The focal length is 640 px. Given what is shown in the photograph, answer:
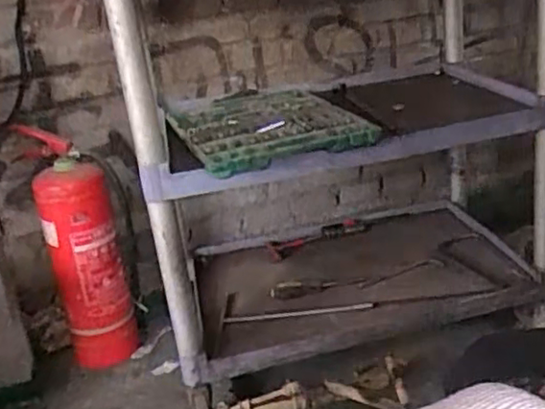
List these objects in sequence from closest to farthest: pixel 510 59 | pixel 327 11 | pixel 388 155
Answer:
pixel 388 155 → pixel 327 11 → pixel 510 59

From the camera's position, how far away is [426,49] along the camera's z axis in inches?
57.84

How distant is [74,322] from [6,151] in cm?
34.3

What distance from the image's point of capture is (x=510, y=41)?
5.231 feet

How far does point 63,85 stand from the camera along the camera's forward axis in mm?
1265

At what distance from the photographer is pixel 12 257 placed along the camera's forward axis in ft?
4.369

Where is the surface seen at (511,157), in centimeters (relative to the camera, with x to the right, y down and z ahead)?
(64.3, -12.6, 166.0)

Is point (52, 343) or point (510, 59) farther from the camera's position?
point (510, 59)

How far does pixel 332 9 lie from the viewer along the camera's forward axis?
4.489ft

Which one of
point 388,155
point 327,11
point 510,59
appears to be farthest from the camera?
point 510,59

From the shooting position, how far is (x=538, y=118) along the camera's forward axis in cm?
103.2

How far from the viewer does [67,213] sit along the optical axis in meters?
1.157

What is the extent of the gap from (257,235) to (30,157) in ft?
1.669

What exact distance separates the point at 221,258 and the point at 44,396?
41.5 cm

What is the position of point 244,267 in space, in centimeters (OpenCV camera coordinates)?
(-5.2, 12.5, 132.7)

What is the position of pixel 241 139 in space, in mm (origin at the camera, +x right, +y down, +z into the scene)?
(-43, -99, 970)

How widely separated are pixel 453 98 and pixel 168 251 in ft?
2.038

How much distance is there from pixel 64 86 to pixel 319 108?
1.689 feet

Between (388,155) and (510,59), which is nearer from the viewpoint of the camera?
(388,155)

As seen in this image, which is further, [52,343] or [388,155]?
[52,343]

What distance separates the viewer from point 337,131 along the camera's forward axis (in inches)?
37.58

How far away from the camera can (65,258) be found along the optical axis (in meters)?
1.211

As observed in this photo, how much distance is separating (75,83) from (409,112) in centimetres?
64.8
